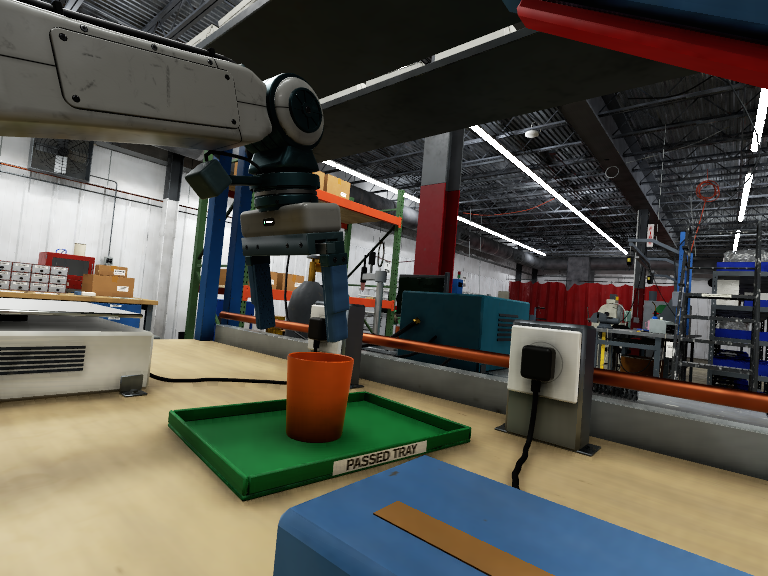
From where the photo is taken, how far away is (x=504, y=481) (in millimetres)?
382

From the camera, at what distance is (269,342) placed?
1.06 metres

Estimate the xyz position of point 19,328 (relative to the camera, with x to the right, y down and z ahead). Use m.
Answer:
(-0.450, 0.050, 0.509)

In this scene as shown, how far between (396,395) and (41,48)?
0.61m

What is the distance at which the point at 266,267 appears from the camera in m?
0.47

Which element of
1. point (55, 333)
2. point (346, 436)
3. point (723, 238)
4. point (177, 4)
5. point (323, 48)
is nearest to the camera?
point (346, 436)

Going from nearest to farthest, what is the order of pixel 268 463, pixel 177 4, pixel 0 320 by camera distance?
pixel 268 463 → pixel 0 320 → pixel 177 4

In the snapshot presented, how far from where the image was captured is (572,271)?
58.539 feet

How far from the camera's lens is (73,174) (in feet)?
19.35

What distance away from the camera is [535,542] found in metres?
0.15

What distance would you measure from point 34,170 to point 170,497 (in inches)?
281.54

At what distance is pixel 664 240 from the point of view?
11.57m

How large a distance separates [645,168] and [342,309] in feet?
28.62

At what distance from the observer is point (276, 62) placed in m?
0.86

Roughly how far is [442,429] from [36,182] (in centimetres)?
722.8

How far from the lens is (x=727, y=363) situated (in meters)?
4.69

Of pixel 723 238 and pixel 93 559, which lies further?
pixel 723 238

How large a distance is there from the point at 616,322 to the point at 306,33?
5075 millimetres

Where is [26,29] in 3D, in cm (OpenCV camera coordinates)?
(-20.0, -14.4, 23.0)

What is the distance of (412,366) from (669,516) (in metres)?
0.47

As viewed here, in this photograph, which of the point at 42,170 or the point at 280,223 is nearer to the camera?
the point at 280,223

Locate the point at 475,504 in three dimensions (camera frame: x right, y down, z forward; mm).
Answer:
(40, 95, 180)

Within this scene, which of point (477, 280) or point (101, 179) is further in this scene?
point (477, 280)
